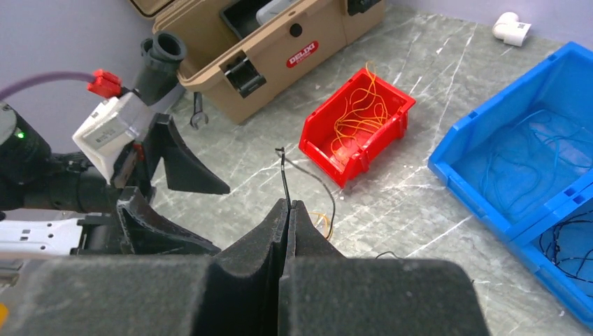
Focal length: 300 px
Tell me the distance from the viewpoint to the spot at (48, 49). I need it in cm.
57 cm.
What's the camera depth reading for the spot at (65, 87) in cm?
62 cm.
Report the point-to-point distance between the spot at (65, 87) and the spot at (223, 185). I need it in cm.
49 cm.
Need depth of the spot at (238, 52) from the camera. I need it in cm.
52 cm.
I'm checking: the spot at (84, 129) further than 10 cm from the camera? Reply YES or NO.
YES.
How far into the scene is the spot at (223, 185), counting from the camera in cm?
39 cm.
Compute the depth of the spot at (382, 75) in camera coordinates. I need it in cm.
62 cm.
